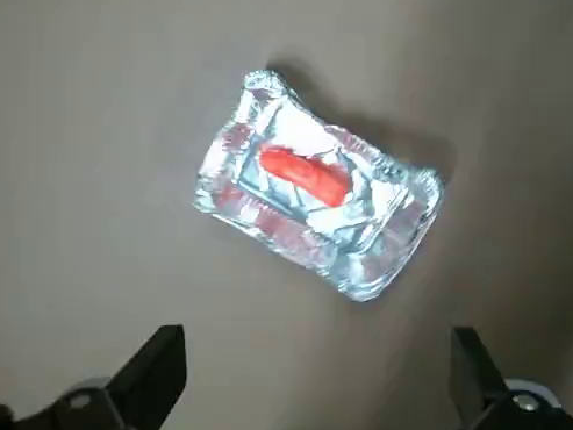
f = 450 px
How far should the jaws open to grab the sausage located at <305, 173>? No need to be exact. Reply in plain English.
My estimate is 3 centimeters.
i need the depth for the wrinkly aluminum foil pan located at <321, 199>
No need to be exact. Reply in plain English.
Estimated at 46 centimeters.
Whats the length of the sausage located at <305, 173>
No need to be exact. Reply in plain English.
I'd guess 9 centimeters.
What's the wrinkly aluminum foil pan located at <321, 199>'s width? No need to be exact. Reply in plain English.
Around 14 centimeters, I'd say.
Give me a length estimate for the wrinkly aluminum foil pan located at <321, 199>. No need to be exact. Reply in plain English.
I'd guess 22 centimeters.
